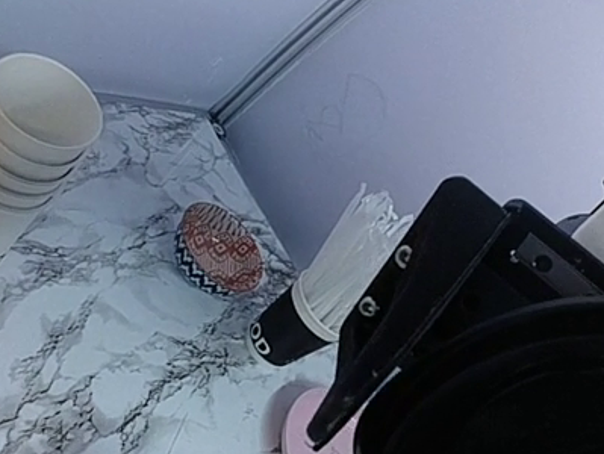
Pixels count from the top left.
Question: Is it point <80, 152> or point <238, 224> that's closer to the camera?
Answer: Point <80, 152>.

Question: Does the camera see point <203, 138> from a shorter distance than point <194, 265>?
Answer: No.

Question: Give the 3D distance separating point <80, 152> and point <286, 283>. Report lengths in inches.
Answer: 17.6 in.

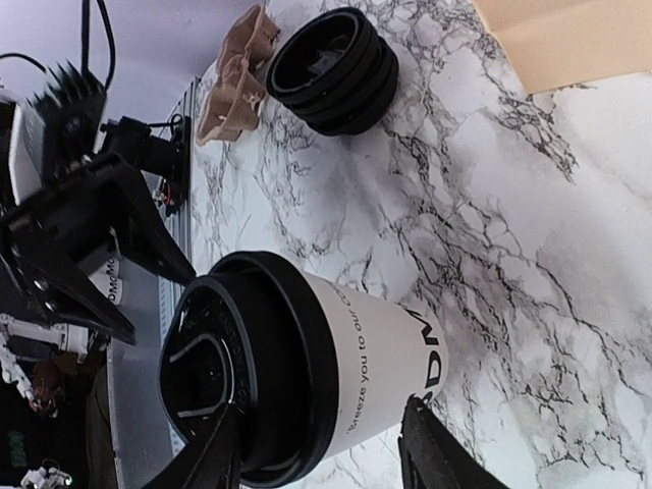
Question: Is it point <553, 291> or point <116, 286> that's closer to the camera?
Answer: Point <553, 291>.

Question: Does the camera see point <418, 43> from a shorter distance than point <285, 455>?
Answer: No.

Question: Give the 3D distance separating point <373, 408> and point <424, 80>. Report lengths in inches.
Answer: 8.5 in.

